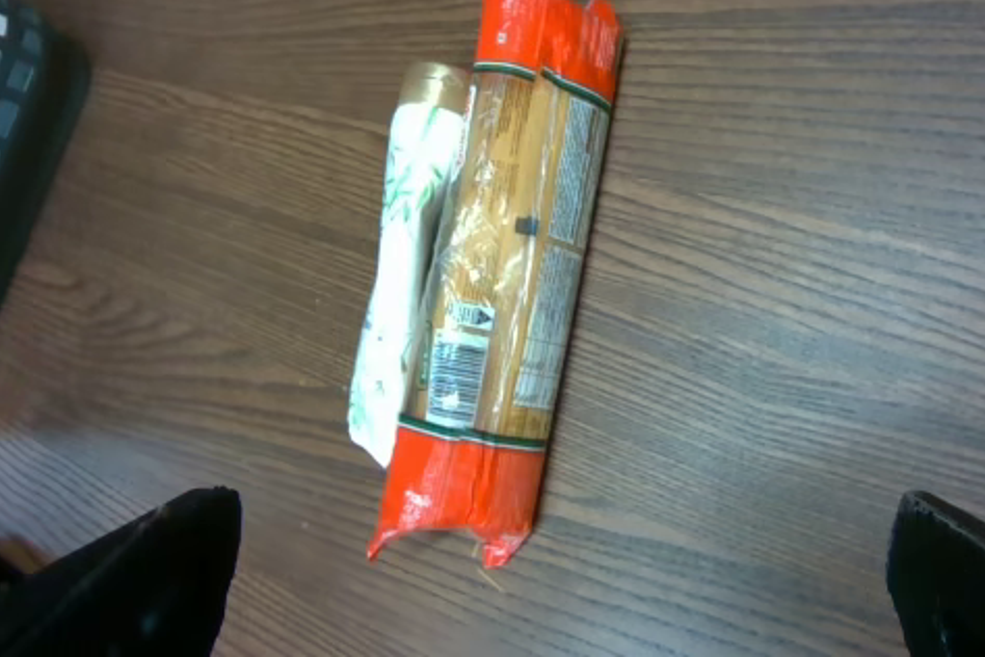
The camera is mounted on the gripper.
If the gripper must move toward the barcode seen at <456, 348>, should it shift right or left in the camera image? Left
Suppose someone nudged the barcode seen at <456, 348> farther from the gripper. In the camera's view, would it shift right or left? Left
If you slide a sheet of paper up over the printed photo from its bottom edge, which of the pasta packet seen at <512, 240> or the barcode seen at <456, 348> gets hidden first? The barcode
